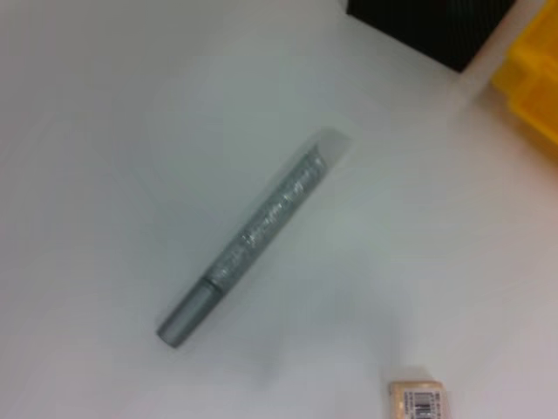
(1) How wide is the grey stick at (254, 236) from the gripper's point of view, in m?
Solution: ~0.016 m
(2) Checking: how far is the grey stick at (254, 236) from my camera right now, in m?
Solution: ~0.246 m
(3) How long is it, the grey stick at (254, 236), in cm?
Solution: ~13.2 cm
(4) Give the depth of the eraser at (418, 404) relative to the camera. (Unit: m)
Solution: ~0.231 m
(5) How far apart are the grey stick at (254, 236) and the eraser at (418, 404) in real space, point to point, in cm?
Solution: ~10.3 cm
